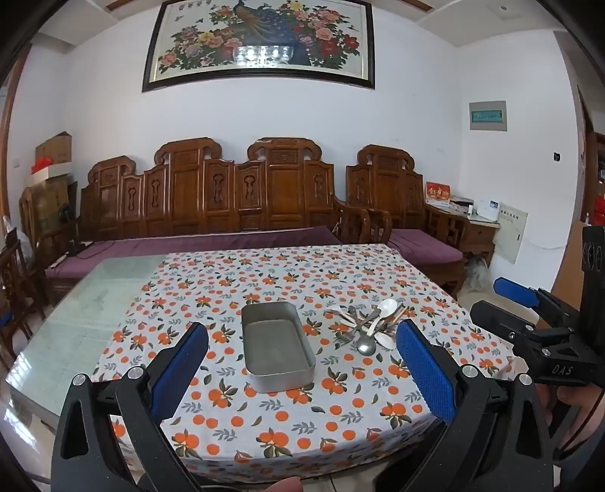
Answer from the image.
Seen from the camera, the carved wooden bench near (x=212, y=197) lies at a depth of one hundred forty-nine centimetres.
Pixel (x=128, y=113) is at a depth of one hundred seventeen centimetres.
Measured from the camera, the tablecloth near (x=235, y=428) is twenty-nine centimetres away.
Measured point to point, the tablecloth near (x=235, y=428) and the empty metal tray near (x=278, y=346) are twenty-one centimetres apart.
